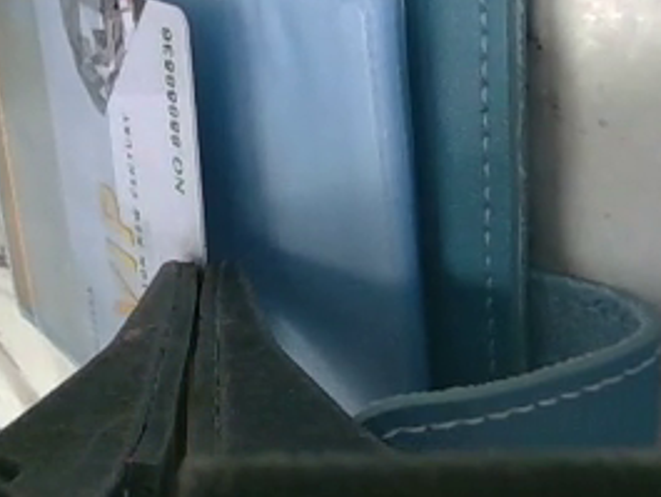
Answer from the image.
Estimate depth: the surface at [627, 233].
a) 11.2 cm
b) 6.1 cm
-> a)
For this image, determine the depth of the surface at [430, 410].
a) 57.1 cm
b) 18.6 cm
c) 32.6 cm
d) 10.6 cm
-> d)
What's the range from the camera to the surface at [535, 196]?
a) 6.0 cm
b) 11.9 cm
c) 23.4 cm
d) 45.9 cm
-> b)
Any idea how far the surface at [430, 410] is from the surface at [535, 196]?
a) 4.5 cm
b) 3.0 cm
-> b)
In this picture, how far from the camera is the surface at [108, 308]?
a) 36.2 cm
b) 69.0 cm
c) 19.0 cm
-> c)
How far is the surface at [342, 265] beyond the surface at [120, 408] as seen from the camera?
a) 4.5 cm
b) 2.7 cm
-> a)
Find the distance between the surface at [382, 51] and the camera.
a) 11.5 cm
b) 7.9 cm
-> a)
